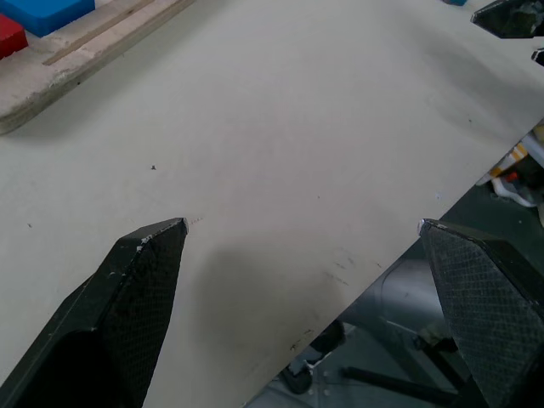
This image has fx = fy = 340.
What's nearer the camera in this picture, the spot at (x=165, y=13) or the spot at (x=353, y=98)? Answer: spot at (x=165, y=13)
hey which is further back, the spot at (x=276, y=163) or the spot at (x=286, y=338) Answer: spot at (x=276, y=163)
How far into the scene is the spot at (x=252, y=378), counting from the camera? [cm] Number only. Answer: 9.9
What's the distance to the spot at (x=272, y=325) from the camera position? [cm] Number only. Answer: 10.9
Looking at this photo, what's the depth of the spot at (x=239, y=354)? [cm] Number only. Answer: 10.1
